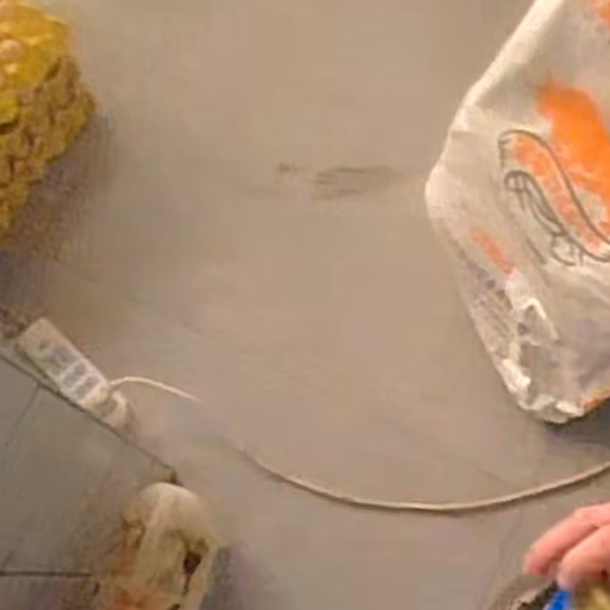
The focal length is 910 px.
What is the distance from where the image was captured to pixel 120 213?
56.78 inches

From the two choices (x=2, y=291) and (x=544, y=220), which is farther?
(x=2, y=291)

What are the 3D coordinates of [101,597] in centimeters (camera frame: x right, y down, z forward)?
(-22.4, 32.3, 103.4)

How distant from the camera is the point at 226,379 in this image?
138.5 cm

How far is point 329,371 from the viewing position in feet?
4.597

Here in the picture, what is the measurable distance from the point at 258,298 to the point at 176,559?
0.480m

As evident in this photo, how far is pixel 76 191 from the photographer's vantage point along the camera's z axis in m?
1.430

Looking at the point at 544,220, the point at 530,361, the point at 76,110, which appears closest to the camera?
the point at 544,220

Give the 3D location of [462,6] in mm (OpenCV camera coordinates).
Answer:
(328, -622, 1854)

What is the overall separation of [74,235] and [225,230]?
0.234 metres

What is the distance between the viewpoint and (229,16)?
1906 millimetres

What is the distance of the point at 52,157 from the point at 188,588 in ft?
2.324

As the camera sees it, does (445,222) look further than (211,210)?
No

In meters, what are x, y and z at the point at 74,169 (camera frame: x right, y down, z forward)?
(-0.362, -0.214, 1.431)

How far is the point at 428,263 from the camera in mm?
1451

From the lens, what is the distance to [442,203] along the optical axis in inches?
50.80

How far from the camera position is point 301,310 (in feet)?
4.735

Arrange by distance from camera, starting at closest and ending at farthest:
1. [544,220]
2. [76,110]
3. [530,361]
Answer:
1. [544,220]
2. [530,361]
3. [76,110]

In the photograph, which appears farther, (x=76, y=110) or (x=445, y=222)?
(x=76, y=110)

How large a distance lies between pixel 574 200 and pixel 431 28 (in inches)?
37.83

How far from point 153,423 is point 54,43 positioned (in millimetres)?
549

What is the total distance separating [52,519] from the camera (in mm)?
1035

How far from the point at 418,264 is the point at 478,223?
0.210m
